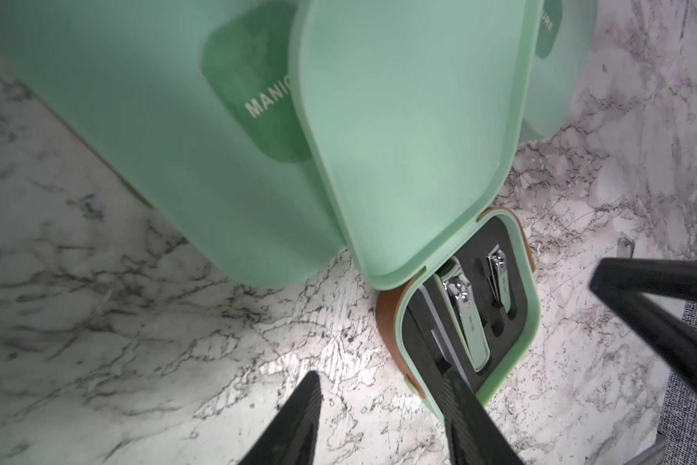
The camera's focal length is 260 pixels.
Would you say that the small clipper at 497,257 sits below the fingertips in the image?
no
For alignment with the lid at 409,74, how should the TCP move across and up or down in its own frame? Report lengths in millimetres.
10 mm right and 93 mm up
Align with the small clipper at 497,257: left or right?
right
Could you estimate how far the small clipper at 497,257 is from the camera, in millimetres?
164 mm
